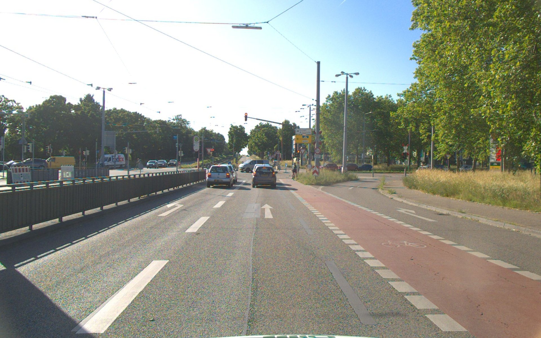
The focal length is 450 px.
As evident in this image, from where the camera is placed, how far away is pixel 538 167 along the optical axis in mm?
24375

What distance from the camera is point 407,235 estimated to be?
1055cm

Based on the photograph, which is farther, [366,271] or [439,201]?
[439,201]

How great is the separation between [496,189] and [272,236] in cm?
1233

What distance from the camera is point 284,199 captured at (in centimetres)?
2106

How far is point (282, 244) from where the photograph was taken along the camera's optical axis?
357 inches

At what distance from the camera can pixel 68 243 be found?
8.91 meters

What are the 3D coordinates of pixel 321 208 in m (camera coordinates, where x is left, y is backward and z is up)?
(-1.72, -16.91, -1.51)

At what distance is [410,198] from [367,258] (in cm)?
1559

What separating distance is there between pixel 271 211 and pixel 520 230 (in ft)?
24.9

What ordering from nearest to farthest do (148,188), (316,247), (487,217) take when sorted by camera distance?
(316,247)
(487,217)
(148,188)

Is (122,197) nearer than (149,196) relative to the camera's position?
Yes

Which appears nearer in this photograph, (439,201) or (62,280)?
(62,280)

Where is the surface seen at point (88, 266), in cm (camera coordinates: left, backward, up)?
(285, -694, -146)

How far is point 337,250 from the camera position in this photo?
8.64m

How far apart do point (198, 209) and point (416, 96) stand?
114 ft

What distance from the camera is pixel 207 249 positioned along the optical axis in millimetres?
8331

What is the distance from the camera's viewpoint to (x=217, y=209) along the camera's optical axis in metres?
15.8

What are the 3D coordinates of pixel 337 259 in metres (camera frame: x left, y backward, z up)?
(-1.07, -7.73, -1.51)

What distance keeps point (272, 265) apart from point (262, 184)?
961 inches

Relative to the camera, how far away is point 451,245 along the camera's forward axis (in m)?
9.46

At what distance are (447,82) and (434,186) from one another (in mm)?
13641

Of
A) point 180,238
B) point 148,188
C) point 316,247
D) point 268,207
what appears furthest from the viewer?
point 148,188
